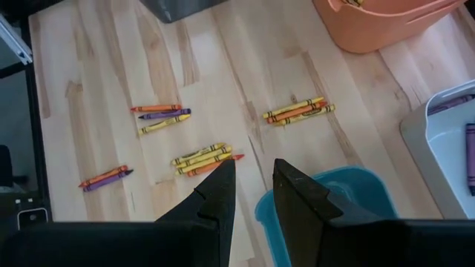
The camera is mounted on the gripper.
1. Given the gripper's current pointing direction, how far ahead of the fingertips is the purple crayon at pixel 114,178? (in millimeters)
245 mm along the approach axis.
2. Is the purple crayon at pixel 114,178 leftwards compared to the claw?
yes
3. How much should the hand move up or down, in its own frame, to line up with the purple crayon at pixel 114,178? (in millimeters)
Move 154 mm down.
